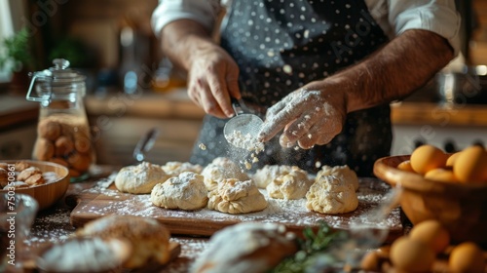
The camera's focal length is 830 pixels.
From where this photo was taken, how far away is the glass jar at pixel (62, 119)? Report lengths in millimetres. 1405 mm
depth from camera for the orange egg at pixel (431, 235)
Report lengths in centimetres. 100.2 cm
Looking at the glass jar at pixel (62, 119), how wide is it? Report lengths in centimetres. 8.3 cm
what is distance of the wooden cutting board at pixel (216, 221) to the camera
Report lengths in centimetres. 117.8 cm
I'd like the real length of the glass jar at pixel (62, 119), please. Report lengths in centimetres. 20.4 cm
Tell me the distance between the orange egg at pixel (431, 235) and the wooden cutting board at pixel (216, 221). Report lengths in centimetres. 31.8 cm
